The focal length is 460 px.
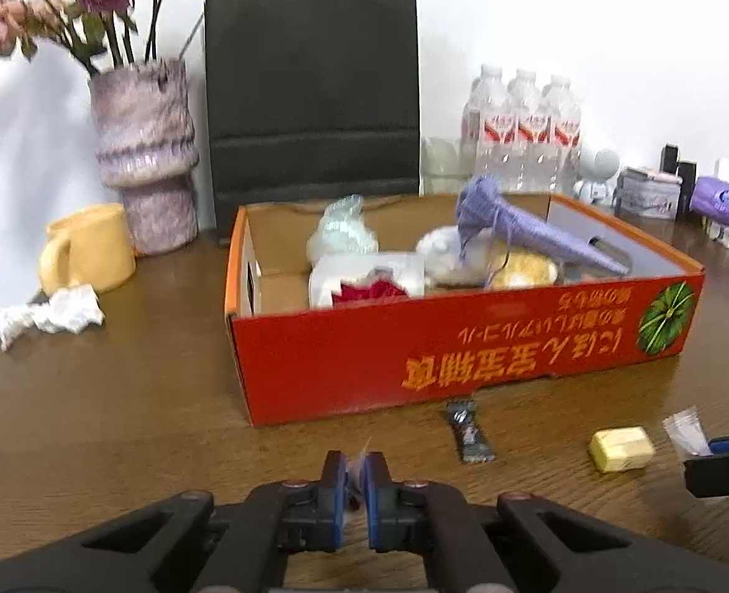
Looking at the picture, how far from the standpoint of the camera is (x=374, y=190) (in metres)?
0.56

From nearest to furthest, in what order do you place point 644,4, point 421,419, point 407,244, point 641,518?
point 641,518 → point 421,419 → point 407,244 → point 644,4

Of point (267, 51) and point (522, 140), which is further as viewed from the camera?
point (522, 140)

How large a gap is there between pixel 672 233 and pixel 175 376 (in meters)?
0.73

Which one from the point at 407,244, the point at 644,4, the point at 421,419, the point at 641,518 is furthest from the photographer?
the point at 644,4

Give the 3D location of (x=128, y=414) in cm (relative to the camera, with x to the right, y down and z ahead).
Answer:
(-14.8, 7.0, 25.7)

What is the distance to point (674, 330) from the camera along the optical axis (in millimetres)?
285

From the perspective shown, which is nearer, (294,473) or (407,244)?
(294,473)

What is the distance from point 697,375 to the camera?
0.28m

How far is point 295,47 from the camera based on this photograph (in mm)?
477

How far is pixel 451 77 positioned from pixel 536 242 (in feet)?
1.37

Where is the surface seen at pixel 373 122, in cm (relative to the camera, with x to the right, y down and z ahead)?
(1.1, -20.8, 52.9)

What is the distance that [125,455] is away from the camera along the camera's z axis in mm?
223

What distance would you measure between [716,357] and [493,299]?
237 millimetres

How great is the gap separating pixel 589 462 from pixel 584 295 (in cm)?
9.5

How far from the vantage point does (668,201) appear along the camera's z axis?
0.71 meters

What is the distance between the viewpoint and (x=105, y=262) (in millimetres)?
433

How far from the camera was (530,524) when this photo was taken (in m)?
0.07

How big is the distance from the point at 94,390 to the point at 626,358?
1.220 feet

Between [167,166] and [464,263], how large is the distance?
352mm

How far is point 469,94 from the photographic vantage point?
2.114ft

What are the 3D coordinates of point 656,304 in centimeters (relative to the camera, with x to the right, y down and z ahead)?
(19.6, 0.0, 26.9)

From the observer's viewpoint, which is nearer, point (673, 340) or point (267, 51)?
point (673, 340)
